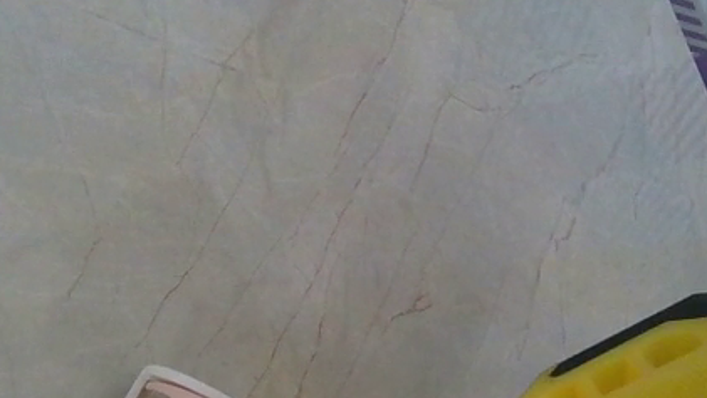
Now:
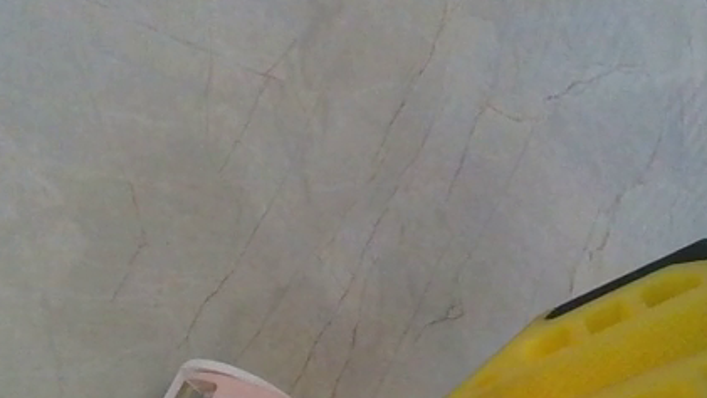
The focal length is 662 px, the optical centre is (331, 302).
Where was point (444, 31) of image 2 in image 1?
[405, 20]
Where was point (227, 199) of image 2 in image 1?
[185, 192]
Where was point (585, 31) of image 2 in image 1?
[546, 21]
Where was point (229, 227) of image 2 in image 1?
[188, 221]
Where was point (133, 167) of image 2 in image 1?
[86, 160]
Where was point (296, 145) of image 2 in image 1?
[256, 136]
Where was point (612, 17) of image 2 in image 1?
[572, 7]
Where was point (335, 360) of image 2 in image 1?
[301, 354]
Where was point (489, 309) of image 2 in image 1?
[457, 300]
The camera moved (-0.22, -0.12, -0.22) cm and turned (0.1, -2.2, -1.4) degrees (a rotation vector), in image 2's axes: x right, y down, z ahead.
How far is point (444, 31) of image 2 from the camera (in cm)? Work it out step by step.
Same point in image 1: (405, 20)
Lens distortion: small
With the camera's turn undone = (405, 20) rotated by (-0.1, 2.2, 1.4) degrees = (438, 22)
Disparity in y = 22 − 31 = -9 px, too small to triangulate
Estimated depth ≈ 18.5 cm
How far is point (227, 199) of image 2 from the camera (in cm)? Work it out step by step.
Same point in image 1: (185, 192)
Lens distortion: small
With the camera's turn undone = (185, 192) rotated by (-0.1, 2.2, 1.4) degrees = (214, 191)
Disparity in x = 214 − 227 = -13 px
Pixels from centre = 214 − 331 = -117 px
Depth = (focal length × move right − pixels from centre × move ahead) ÷ disparity = (662 × (-0.22) − (-117) × (-0.22)) ÷ (-13) = (-145.64 − 25.74) ÷ (-13) = -171.38 ÷ (-13) = 13.2 cm
